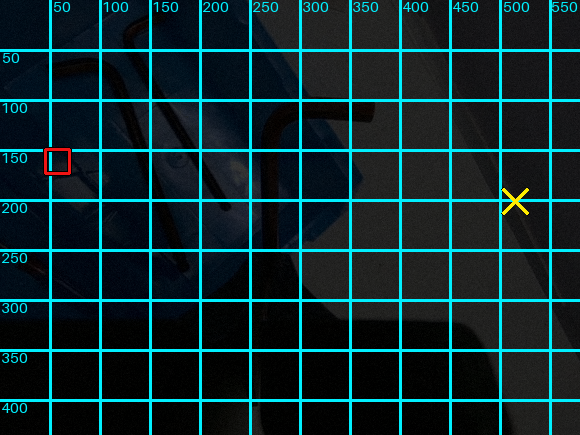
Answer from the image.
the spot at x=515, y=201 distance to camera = 44.3 cm.
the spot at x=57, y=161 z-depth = 26.0 cm.
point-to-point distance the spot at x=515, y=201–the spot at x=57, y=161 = 49.3 cm.
